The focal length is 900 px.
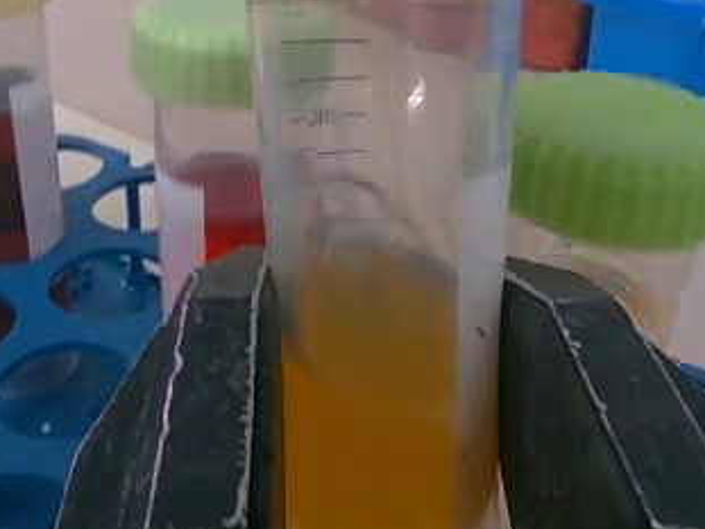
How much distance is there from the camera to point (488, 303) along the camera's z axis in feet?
0.286

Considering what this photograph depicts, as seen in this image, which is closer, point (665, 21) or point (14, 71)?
point (14, 71)

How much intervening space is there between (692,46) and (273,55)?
0.348 metres

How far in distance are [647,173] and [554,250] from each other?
0.018 m

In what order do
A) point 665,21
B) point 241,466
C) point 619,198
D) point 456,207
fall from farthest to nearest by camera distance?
point 665,21 → point 619,198 → point 456,207 → point 241,466

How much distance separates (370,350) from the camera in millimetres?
85

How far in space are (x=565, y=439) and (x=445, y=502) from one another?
0.071 ft

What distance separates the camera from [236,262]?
9.0 centimetres

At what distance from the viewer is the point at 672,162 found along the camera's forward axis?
127 millimetres

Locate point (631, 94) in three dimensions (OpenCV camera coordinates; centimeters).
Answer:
(4.4, -2.7, 14.1)

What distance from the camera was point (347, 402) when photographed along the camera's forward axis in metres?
0.087

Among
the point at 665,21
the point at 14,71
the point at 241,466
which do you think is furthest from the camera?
the point at 665,21

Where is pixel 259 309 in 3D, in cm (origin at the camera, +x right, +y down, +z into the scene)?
(-0.8, 0.4, 8.0)

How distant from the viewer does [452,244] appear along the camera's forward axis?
3.26 inches

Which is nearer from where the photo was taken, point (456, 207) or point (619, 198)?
point (456, 207)

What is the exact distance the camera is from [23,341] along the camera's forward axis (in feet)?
0.626

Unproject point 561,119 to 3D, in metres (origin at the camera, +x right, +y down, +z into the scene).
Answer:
(0.031, -0.022, 0.135)

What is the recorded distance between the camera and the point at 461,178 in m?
0.082

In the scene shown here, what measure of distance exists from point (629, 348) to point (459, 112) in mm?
25

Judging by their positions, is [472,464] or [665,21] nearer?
[472,464]

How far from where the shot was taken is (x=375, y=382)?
0.086m
